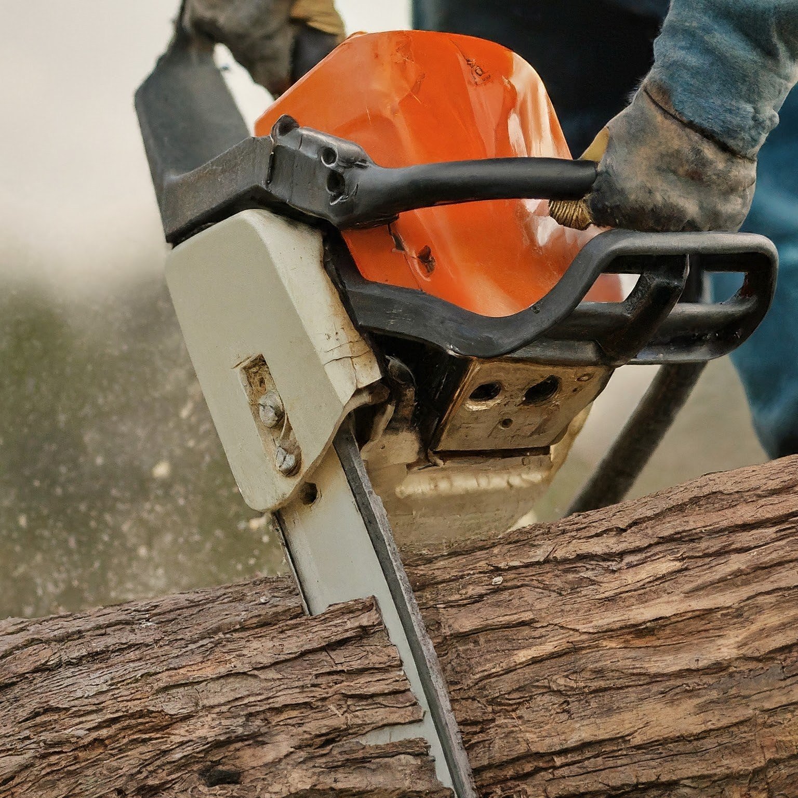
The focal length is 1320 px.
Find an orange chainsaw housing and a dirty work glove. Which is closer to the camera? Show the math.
Orange chainsaw housing: at (447, 126), depth ~ 74.7 cm
Dirty work glove: at (661, 174), depth ~ 66.5 cm
Depths: 66.5 < 74.7
Closer: dirty work glove
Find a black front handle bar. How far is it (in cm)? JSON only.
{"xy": [302, 159], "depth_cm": 74.4}
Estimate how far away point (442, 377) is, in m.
0.744
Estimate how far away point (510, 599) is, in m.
0.776
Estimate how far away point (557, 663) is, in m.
0.743
